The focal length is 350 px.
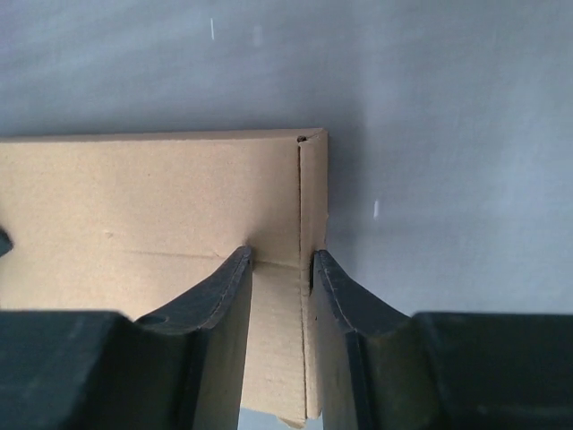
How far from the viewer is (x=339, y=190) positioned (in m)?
0.16

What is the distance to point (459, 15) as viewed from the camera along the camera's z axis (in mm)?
126

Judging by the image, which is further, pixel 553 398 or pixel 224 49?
pixel 224 49

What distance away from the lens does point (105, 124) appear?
186mm

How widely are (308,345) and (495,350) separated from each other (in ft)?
0.41

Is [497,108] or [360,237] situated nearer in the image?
[497,108]

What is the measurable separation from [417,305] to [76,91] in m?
0.21

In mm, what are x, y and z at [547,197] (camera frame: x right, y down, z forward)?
(101, -7, 135)

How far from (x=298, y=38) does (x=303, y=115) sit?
3.1 cm

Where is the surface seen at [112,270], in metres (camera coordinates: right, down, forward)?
(-0.087, 0.028, 0.173)

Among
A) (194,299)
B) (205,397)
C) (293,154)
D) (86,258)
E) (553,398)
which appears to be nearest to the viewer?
(553,398)

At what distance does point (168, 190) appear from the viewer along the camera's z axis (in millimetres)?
148

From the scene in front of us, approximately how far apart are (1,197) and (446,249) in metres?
0.22

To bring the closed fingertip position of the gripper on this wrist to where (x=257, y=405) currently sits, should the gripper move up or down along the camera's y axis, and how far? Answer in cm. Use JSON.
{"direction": "down", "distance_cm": 7.5}

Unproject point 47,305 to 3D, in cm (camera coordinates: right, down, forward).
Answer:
(-13.8, 5.2, 19.9)

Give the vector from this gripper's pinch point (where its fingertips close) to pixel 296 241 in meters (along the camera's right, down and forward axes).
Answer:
(0.006, -0.008, -0.013)

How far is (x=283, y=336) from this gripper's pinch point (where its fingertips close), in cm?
3.5

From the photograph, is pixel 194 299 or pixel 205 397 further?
pixel 194 299

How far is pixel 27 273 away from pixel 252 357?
13.8 centimetres

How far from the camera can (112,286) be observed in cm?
17.7

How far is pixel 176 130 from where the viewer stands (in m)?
0.17

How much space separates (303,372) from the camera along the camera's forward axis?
0.15m

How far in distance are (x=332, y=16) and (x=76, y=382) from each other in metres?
0.15

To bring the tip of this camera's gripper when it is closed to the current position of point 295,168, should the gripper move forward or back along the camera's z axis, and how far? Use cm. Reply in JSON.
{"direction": "back", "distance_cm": 2.1}

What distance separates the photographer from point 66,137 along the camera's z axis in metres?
0.18

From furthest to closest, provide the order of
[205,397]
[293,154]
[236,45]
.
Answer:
[236,45] > [293,154] > [205,397]

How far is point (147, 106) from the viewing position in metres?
0.17
